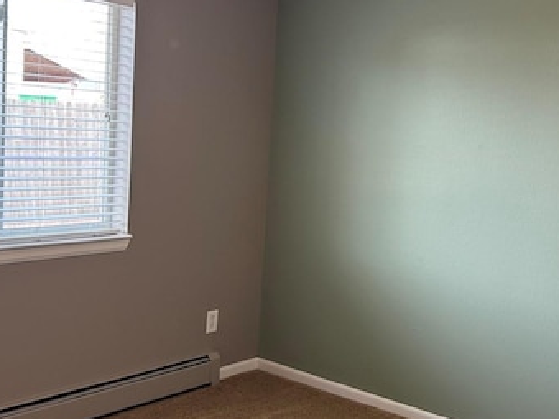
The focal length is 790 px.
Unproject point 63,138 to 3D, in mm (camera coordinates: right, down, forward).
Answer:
(-920, -302, 3400)

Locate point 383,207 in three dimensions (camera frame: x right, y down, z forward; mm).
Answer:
(510, -8, 3805)

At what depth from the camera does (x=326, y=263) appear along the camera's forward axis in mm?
4052

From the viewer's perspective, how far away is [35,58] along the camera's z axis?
3.25 metres

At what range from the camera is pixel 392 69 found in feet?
12.2

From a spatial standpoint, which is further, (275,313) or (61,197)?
(275,313)

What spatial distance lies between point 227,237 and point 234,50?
0.96 m

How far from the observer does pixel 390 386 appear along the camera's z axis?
3831 mm

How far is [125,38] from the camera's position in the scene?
11.5ft

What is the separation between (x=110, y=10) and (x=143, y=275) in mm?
1215

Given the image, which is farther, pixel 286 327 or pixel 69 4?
pixel 286 327

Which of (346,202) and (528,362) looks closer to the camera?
(528,362)

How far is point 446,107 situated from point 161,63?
4.34ft

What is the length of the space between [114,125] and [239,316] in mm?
1274

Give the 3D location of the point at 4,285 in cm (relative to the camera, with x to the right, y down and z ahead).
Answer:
(-110, 30, 321)

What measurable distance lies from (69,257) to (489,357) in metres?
1.89

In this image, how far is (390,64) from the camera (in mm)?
3730

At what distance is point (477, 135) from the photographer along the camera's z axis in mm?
3448

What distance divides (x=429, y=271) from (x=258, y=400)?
1.06 meters

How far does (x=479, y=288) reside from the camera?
11.4 ft

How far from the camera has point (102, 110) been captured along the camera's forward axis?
11.6 ft
